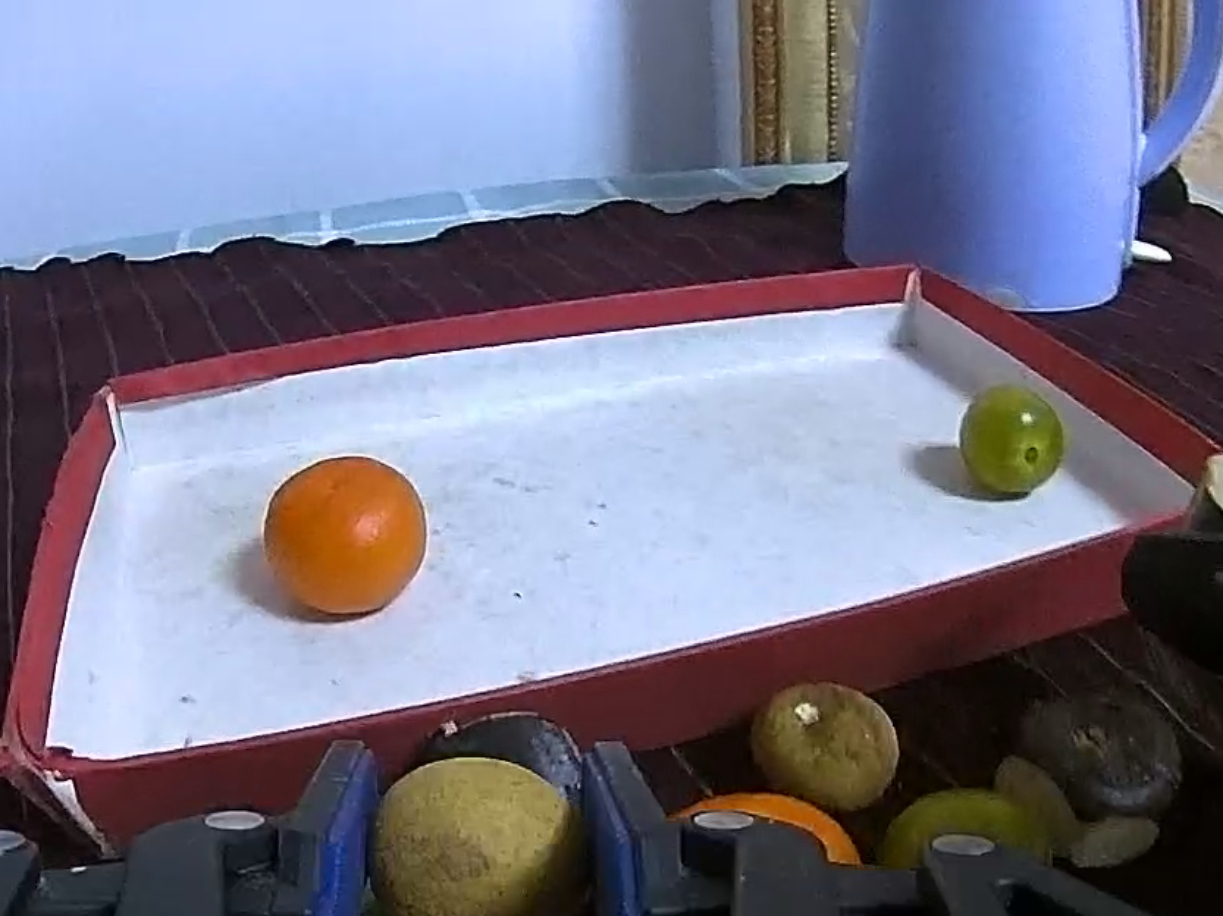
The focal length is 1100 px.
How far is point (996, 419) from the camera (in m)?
0.304
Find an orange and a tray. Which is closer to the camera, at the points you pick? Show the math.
Orange: pixel (344, 539), depth: about 27.4 cm
Tray: pixel (703, 499), depth: about 32.7 cm
Depths: 27.4 < 32.7
Closer to the camera: orange
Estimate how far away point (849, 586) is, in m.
0.283
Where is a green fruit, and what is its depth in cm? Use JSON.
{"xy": [1013, 439], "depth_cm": 30.1}
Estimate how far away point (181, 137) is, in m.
0.876
